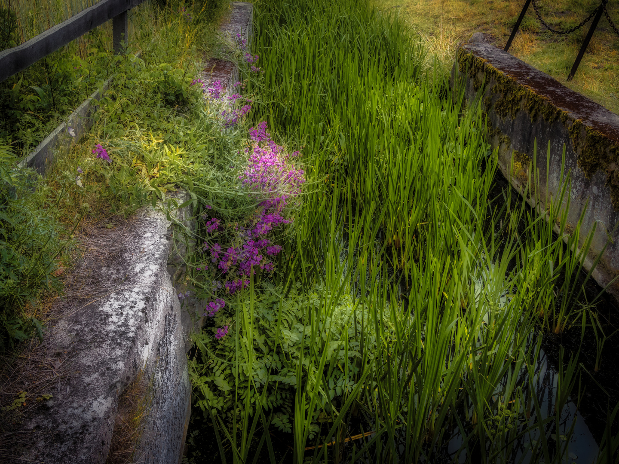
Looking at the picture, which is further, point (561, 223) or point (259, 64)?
point (259, 64)

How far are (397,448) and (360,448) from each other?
0.50 feet

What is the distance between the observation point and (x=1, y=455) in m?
1.01

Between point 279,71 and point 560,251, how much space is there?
3.11 m

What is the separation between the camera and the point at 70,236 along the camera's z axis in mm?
1558

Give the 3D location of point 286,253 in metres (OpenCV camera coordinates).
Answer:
(-0.13, 0.12, 2.45)

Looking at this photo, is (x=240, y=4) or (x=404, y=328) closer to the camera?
(x=404, y=328)

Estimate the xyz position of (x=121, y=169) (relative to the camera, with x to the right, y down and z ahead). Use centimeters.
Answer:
(-91, -30, 208)

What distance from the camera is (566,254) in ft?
7.18

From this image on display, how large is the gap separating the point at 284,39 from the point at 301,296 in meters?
3.17

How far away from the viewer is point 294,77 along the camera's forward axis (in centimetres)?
385

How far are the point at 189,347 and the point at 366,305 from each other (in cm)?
90

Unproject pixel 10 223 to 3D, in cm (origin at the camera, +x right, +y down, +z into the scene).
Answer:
(-97, -3, 138)

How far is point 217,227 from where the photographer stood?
2244 mm

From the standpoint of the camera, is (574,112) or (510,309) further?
(574,112)

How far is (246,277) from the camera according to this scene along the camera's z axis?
2274 mm

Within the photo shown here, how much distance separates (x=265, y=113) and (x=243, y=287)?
2.11 meters

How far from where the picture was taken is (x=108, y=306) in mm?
1444

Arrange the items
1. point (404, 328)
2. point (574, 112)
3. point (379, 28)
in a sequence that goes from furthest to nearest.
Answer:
1. point (379, 28)
2. point (574, 112)
3. point (404, 328)

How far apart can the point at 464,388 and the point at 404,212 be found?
1139 mm

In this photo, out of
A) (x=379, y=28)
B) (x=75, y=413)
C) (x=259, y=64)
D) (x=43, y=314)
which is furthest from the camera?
(x=379, y=28)

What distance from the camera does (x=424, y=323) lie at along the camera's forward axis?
213cm

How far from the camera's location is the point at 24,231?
1355 millimetres
